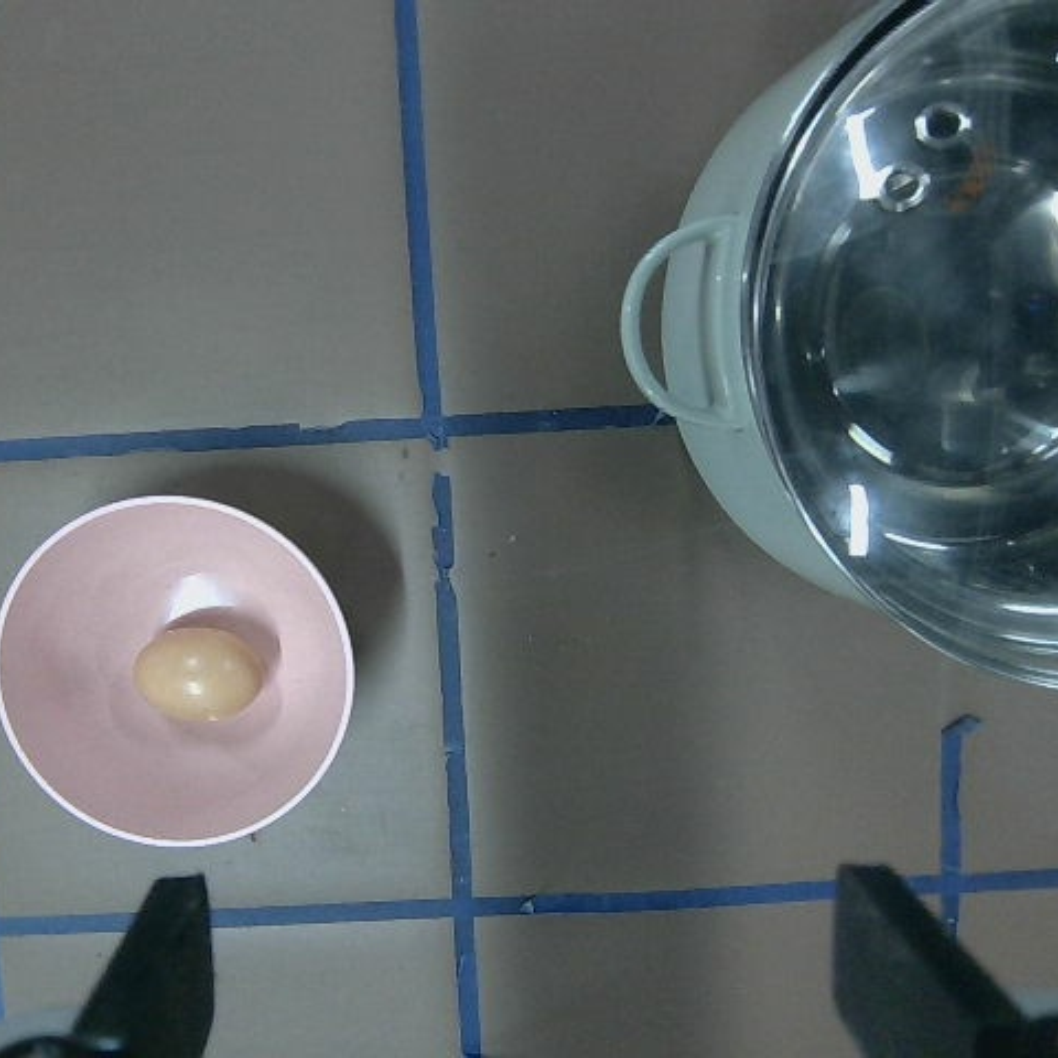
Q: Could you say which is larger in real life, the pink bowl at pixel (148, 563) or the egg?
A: The pink bowl
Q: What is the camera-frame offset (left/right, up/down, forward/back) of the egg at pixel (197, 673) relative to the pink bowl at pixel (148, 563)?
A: Right: 0.028 metres, then down: 0.047 metres, then back: 0.024 metres
